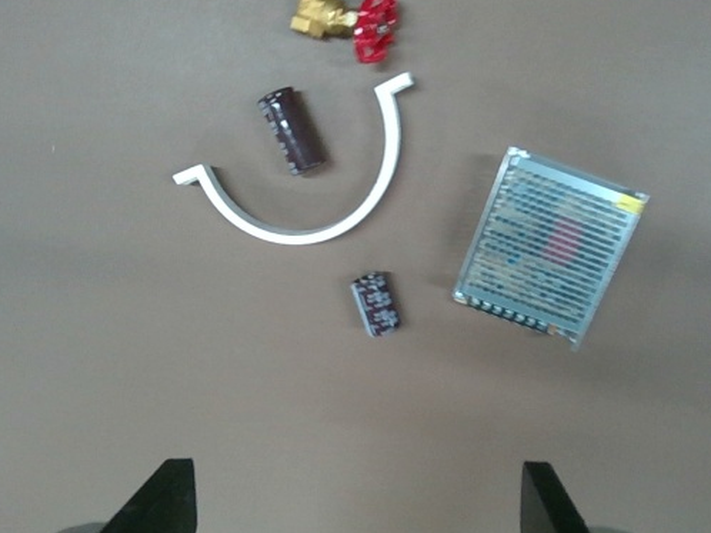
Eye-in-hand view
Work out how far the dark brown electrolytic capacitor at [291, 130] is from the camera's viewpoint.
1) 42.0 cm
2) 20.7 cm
1
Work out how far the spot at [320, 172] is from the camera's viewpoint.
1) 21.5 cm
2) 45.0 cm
2
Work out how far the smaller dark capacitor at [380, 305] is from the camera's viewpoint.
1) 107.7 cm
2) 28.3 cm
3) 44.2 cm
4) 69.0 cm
3
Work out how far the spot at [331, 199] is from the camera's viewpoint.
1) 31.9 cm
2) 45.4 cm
2
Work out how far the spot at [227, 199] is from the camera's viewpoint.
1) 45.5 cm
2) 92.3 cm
1
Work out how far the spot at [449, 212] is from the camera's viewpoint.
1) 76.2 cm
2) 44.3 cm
2
